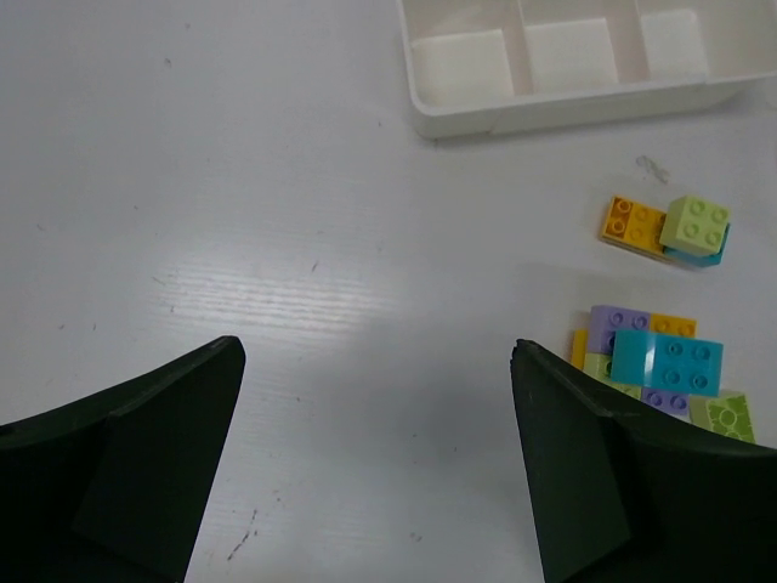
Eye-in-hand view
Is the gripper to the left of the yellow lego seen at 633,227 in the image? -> Yep.
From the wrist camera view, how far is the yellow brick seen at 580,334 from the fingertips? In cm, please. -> Estimated at 24.1 cm.
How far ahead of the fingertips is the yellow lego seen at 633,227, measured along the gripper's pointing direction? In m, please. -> That'd be 0.183 m.
